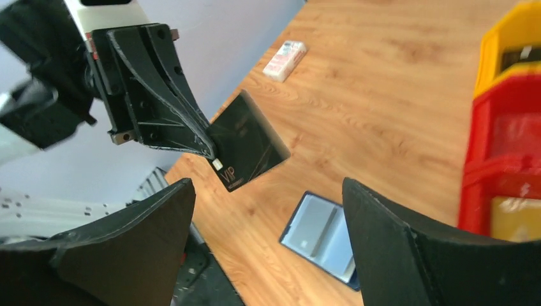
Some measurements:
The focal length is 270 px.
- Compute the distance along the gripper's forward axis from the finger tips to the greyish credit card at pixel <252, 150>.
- 0.042 m along the approach axis.
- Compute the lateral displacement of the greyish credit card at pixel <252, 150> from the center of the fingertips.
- About 0.005 m left, I think.
